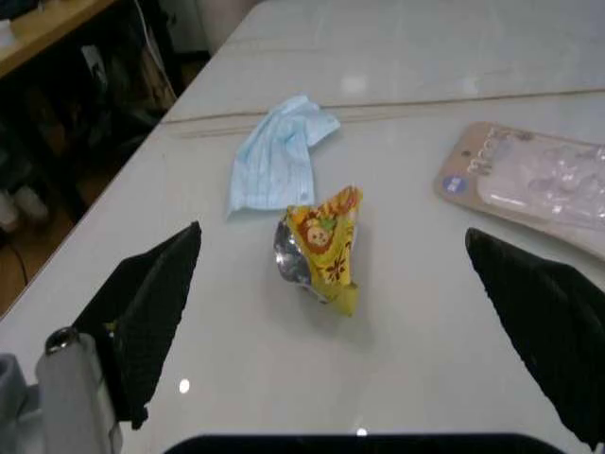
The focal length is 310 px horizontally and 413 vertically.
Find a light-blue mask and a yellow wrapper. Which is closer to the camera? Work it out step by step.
Light-blue mask: pixel (271, 179), depth ≈ 31.1 cm
Yellow wrapper: pixel (322, 229), depth ≈ 25.0 cm
Depths: 25.0 < 31.1
Answer: yellow wrapper
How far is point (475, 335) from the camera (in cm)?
20.2
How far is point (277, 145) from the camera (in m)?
0.333
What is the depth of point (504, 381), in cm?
18.3
